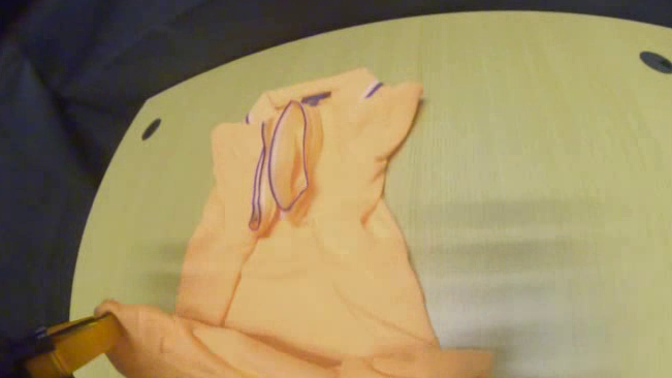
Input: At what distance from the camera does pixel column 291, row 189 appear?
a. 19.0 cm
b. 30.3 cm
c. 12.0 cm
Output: b.
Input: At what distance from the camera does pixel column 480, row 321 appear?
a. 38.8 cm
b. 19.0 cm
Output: b.
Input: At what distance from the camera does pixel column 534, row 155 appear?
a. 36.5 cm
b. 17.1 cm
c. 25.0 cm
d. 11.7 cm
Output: c.
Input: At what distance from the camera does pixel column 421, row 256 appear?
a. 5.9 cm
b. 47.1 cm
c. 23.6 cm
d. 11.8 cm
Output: c.
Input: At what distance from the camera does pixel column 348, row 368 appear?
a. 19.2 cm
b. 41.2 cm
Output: a.
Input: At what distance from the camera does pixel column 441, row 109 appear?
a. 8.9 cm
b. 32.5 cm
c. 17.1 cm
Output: b.
